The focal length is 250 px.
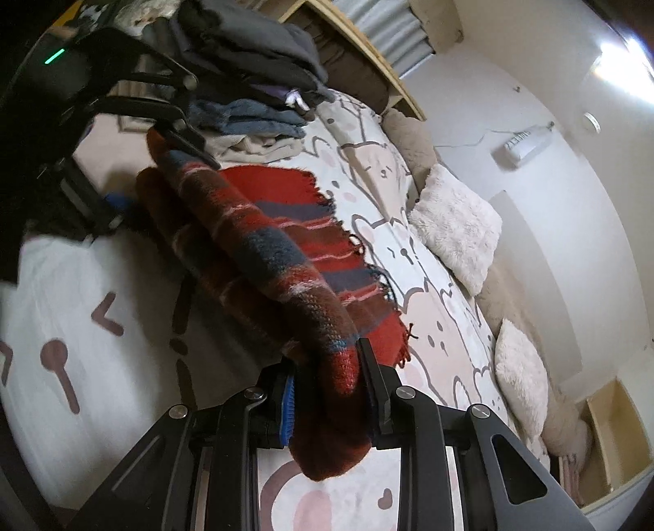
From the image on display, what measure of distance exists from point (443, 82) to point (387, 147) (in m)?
0.87

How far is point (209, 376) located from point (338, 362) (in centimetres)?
11.0

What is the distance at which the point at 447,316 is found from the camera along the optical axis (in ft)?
1.87

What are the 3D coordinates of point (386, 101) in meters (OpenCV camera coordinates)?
(0.246, -0.770, 0.866)

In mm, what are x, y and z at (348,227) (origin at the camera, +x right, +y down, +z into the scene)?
(35, -96, 457)

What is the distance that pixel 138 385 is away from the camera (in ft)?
0.37

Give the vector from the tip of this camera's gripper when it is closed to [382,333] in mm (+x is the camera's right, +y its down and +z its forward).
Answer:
(51, 16, 112)

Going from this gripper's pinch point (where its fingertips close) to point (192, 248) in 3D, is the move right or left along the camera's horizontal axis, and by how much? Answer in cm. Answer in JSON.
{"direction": "left", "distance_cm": 7.3}

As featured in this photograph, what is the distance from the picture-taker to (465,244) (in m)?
0.78

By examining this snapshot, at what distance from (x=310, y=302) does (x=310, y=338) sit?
14 mm

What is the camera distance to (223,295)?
114 mm

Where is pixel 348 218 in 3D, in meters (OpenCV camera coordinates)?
(0.036, -0.119, 0.475)

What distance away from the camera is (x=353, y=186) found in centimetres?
59.2

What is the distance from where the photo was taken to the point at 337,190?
518 millimetres

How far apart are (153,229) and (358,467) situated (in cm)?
28.0

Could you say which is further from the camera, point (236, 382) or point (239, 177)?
point (239, 177)

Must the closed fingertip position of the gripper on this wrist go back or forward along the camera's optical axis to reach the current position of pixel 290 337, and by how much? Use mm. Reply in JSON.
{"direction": "back", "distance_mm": 24}

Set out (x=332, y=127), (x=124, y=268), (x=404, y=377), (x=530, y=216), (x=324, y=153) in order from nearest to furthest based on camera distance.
(x=124, y=268) < (x=404, y=377) < (x=324, y=153) < (x=332, y=127) < (x=530, y=216)

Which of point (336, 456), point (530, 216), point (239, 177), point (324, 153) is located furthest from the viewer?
point (530, 216)

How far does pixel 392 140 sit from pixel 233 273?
3.505 ft

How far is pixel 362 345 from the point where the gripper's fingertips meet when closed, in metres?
0.03

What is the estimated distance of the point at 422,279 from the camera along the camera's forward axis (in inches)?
22.74

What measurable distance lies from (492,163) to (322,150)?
1.00 metres

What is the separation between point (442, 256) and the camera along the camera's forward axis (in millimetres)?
796

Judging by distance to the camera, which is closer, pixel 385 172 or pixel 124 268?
pixel 124 268

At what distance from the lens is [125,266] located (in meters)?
0.14

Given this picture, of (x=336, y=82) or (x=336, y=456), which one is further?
(x=336, y=82)
